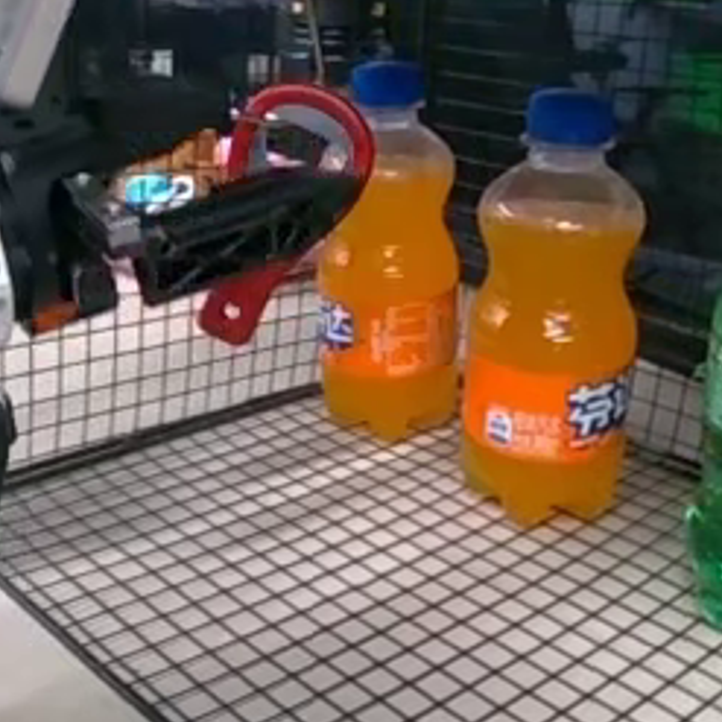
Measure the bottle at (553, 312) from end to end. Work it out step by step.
Real span: about 15.9 cm
Edges: (540, 522), (569, 88)
Apparent span = sqrt((569 - 540)^2 + (522 - 88)^2) = 435 px
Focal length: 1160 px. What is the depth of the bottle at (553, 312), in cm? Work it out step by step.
Distance = focal length * real span / apparent span = 1160 * 15.9 / 435 = 42.4 cm
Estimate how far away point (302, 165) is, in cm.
36.4
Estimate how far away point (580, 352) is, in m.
0.41
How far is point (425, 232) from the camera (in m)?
0.48
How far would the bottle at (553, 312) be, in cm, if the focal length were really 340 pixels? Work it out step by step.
Distance = focal length * real span / apparent span = 340 * 15.9 / 435 = 12.4 cm
